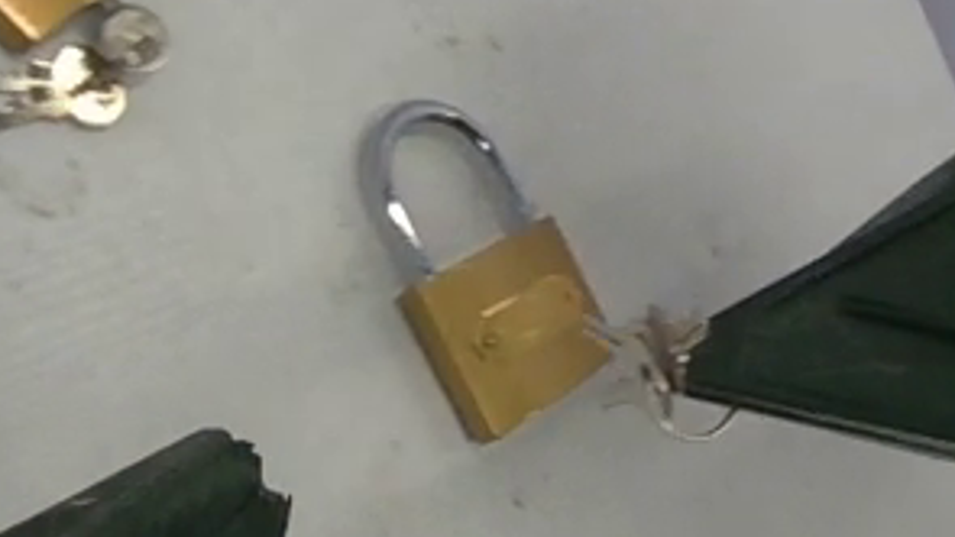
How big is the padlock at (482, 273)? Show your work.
Actual size: about 10.1 cm
Opposite edges: (399, 105), (549, 406)
Size in the image = sqrt((549 - 399)^2 + (406 - 105)^2) = 336 px
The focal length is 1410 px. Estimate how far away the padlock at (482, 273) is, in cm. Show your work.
Depth = focal length * actual size / size in the image = 1410 * 10.1 / 336 = 42.4 cm
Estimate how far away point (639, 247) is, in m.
0.50
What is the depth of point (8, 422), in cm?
31.2
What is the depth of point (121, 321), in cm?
34.0
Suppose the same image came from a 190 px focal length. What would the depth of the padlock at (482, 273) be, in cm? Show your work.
Depth = focal length * actual size / size in the image = 190 * 10.1 / 336 = 5.7 cm
